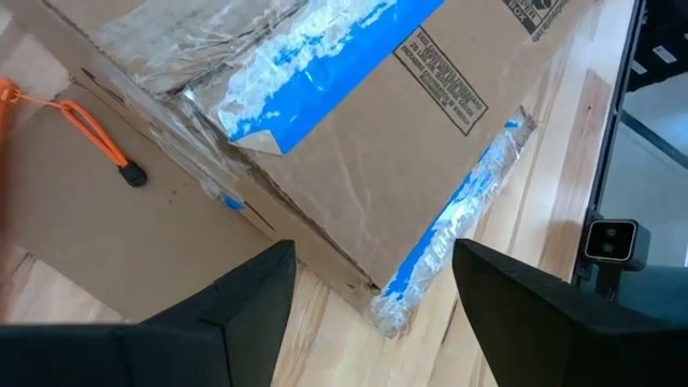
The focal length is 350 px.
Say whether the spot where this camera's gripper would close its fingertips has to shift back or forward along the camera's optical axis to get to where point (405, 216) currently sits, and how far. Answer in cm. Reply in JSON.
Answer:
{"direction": "forward", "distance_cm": 3.7}

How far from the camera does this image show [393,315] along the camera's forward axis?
298mm

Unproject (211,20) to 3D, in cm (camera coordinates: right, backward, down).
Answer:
(-4.8, -12.2, -6.2)

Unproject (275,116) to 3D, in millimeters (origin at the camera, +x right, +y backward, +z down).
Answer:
(-26, -126, -29)

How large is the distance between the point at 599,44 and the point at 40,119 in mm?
582

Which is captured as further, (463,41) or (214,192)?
(214,192)

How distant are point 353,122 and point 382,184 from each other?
28 mm

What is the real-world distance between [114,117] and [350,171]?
0.203 meters

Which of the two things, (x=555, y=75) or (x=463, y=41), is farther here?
(x=555, y=75)

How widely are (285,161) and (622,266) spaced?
381mm

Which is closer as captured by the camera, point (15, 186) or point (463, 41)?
point (463, 41)

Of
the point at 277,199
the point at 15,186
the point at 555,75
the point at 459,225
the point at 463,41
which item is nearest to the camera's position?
the point at 277,199

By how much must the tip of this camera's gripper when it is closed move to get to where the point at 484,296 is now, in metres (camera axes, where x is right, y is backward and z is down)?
(0.025, 0.022, 0.006)

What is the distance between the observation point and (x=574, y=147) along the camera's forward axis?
0.403 m

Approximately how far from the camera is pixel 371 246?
0.139 m

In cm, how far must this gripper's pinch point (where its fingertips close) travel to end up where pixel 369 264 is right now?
3.0

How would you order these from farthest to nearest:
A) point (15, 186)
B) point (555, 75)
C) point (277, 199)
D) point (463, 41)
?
point (555, 75)
point (15, 186)
point (463, 41)
point (277, 199)

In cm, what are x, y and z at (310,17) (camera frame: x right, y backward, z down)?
(-1.4, -13.6, -7.0)

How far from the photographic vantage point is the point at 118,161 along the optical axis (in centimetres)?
24.1

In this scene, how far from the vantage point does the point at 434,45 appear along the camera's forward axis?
159 millimetres

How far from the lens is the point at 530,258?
0.363 meters

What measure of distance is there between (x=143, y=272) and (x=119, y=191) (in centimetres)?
5.9

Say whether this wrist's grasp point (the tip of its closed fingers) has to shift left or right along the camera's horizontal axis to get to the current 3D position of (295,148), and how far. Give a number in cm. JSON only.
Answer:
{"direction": "left", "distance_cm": 2.9}

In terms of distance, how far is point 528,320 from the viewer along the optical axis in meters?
0.071

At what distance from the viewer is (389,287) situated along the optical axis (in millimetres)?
297

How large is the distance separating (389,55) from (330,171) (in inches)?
2.29

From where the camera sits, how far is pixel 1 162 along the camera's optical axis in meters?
0.220
